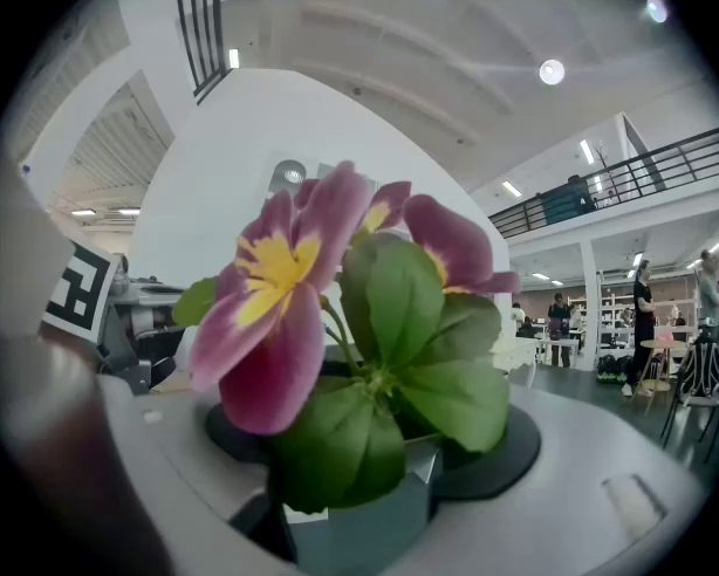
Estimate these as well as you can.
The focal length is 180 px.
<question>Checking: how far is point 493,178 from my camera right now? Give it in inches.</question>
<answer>From the viewpoint of this photo, point 493,178 is 144.2 inches away.</answer>
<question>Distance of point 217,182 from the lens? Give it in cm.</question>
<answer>Relative to the camera, point 217,182 sits at a depth of 70.9 centimetres.</answer>
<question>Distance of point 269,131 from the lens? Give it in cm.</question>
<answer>In camera coordinates, point 269,131 has a depth of 82.6 centimetres.</answer>
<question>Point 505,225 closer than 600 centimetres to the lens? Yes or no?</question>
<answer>yes</answer>
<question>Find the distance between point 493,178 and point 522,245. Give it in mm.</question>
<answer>The actual distance between point 493,178 and point 522,245 is close to 2205 millimetres.</answer>
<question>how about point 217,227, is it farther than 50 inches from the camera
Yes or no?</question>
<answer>no</answer>
